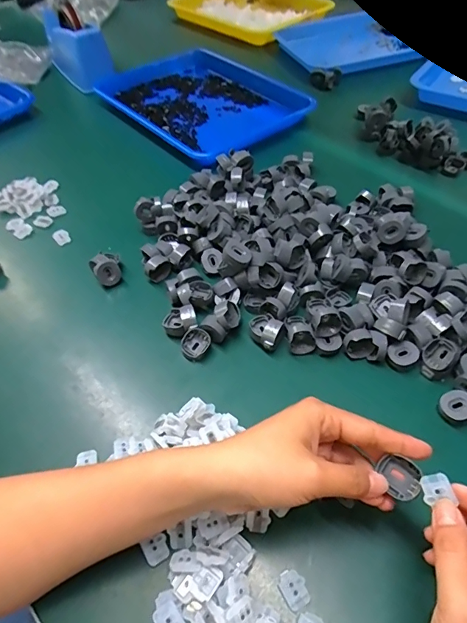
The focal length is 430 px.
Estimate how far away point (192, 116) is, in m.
0.691
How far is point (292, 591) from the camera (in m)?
0.285
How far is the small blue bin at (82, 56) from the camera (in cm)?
78.4
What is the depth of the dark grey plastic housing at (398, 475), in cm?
27.7
